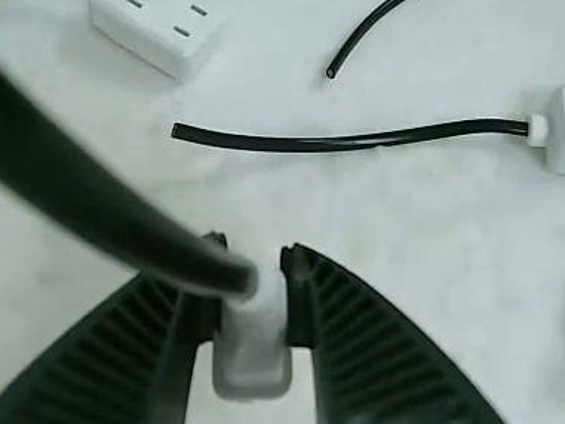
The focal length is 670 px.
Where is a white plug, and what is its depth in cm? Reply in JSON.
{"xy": [251, 353], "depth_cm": 12.3}
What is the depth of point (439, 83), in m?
0.259
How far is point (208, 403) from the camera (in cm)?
21.6
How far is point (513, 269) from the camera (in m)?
0.222
